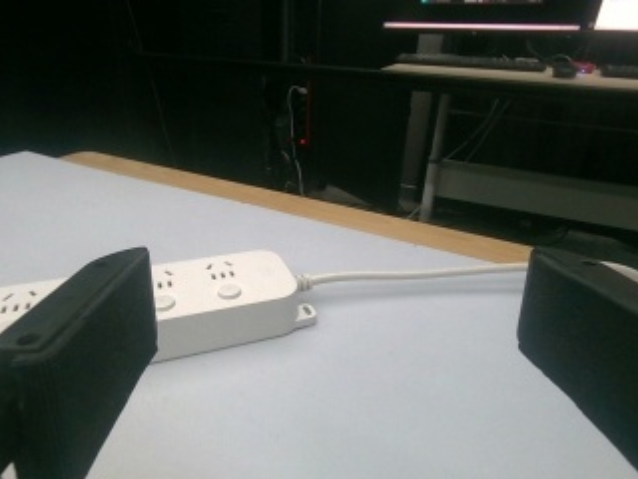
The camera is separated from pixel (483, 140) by 199 cm.
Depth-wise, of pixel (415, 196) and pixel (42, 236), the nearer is pixel (42, 236).
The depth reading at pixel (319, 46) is 208 cm.
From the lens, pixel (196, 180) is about 60 cm away.
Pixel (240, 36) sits 152 cm from the camera.
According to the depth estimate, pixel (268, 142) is 187 cm from the camera.
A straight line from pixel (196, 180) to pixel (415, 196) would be 165 cm long.
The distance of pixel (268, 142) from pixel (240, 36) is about 46 cm.
